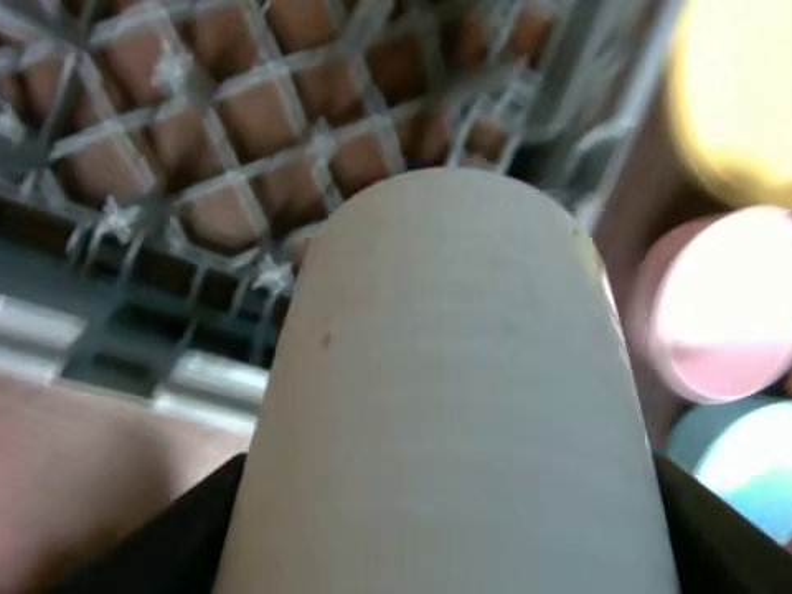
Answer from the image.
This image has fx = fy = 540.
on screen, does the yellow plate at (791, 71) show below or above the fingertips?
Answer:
above
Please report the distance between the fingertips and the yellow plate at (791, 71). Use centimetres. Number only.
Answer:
39.0
